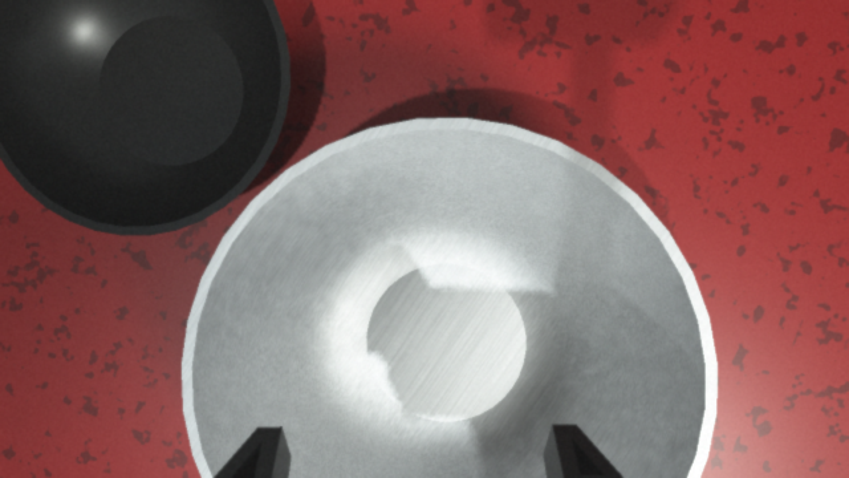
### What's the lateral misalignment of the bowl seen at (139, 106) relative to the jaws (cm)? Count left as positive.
10.3

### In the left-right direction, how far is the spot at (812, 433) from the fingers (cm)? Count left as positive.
-14.6

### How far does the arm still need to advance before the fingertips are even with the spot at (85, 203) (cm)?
9.5

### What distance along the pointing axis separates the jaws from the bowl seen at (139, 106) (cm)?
13.3

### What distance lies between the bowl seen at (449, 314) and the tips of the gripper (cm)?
9.5

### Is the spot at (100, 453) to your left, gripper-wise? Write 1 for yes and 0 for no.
1

